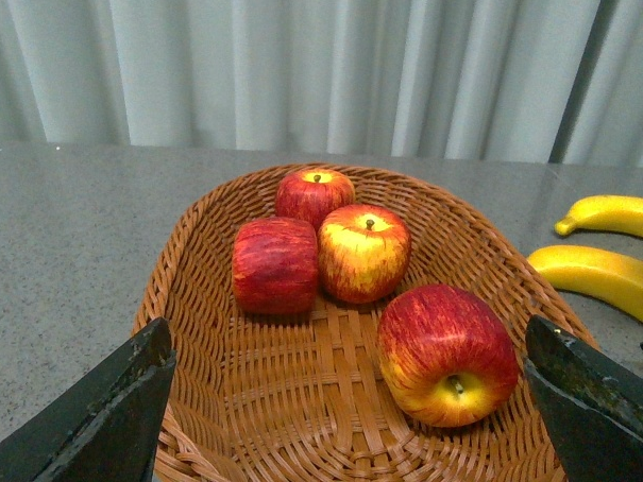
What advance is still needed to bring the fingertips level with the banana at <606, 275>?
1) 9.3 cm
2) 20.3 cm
2) 20.3 cm

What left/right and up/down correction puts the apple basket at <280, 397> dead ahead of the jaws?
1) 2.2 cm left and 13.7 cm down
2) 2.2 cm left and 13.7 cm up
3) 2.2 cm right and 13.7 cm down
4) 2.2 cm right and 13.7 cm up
1) 2.2 cm left and 13.7 cm down

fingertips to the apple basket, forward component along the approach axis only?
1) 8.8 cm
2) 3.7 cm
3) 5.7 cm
1) 8.8 cm

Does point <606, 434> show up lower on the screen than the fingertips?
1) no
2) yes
2) yes

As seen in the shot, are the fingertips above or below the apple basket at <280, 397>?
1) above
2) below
1) above

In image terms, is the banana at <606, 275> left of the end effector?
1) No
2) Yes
1) No

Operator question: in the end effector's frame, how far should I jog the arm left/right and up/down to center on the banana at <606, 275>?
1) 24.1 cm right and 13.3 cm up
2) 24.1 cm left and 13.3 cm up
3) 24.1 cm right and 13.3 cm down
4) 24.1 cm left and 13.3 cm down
3) 24.1 cm right and 13.3 cm down

